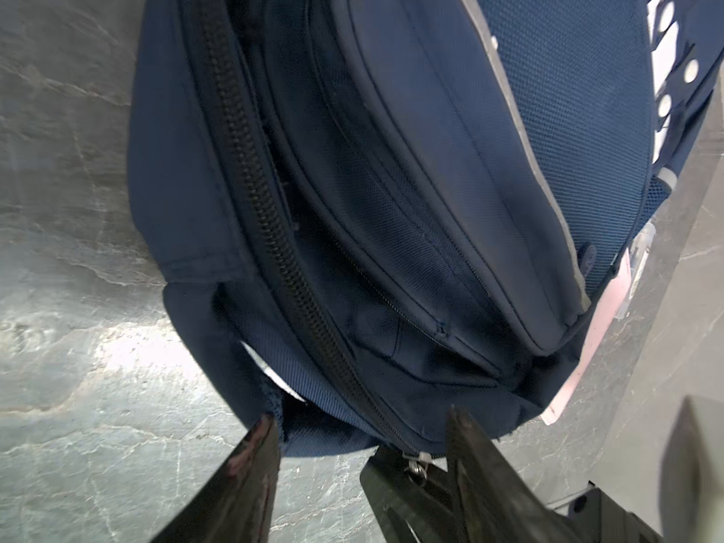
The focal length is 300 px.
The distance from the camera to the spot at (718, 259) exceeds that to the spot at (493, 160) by 48.3 centimeters.
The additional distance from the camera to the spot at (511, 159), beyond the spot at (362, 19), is 3.6 centimeters.
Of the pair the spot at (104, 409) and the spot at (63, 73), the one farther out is the spot at (104, 409).
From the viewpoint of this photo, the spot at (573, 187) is 15.7 centimeters away.
